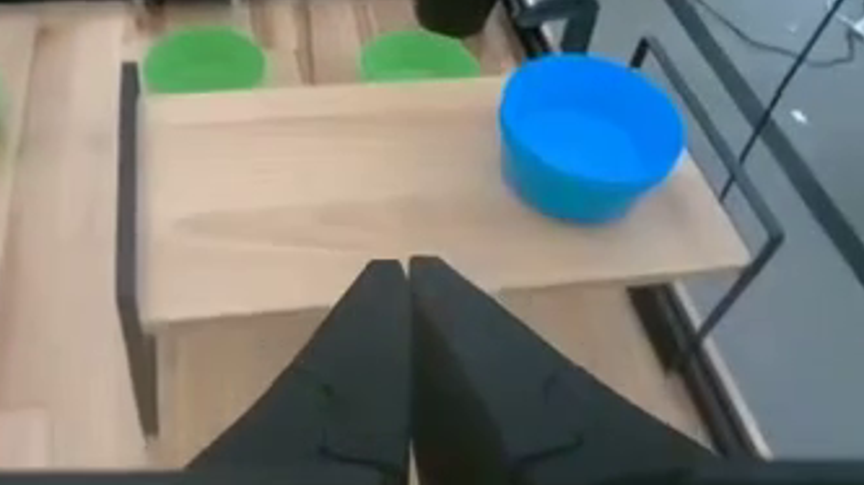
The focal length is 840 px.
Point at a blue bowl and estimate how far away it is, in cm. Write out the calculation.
Pixel: (590, 120)
Opposite edges: (504, 138), (683, 138)
Size in the image = 683 - 504 = 179 px
True size ~ 11.8 cm
Depth = focal length * true size / size in the image = 840 * 11.8 / 179 = 55.4 cm
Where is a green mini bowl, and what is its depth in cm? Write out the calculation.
Pixel: (206, 58)
Opposite edges: (146, 59), (263, 59)
Size in the image = 263 - 146 = 117 px
True size ~ 11.2 cm
Depth = focal length * true size / size in the image = 840 * 11.2 / 117 = 80.4 cm
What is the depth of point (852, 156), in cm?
202.7
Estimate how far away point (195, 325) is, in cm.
49.5
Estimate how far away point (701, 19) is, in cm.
237.3
